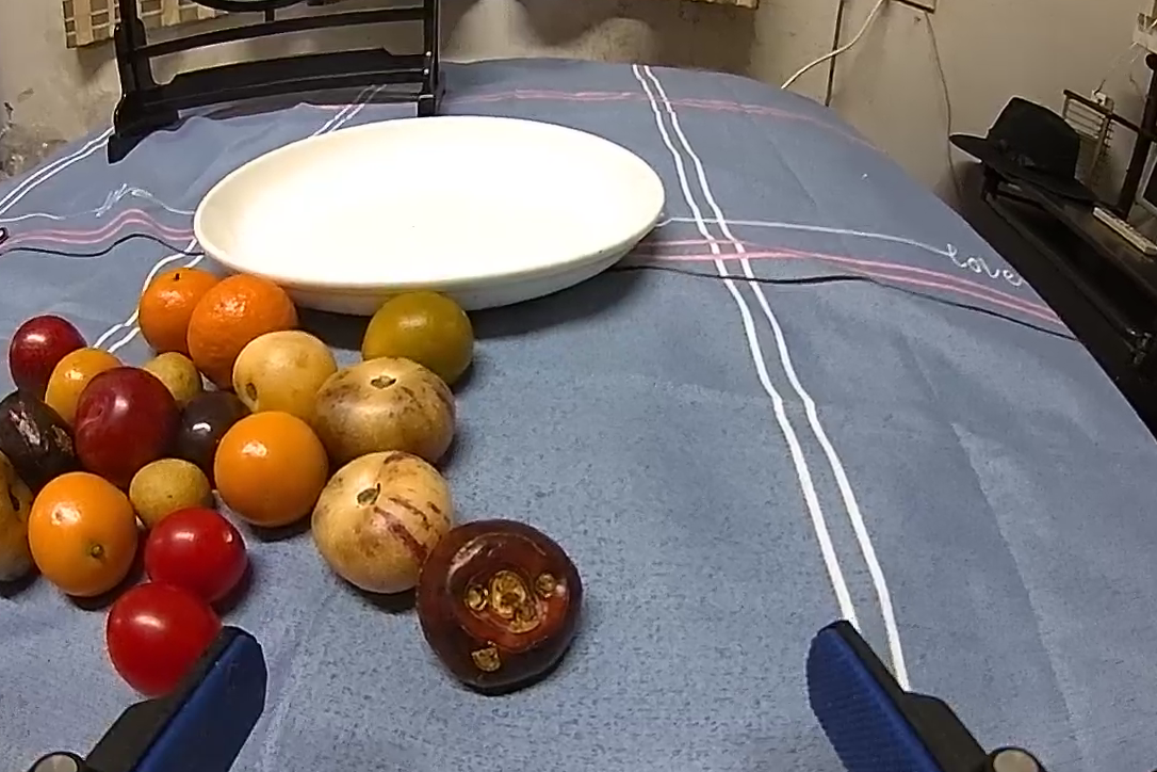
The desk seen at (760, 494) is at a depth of 20.5 centimeters.
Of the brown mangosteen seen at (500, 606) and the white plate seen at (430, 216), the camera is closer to the brown mangosteen.
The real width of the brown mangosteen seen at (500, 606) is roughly 4.1 centimeters.
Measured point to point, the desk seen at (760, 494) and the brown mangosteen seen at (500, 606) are 10.0 centimeters apart.
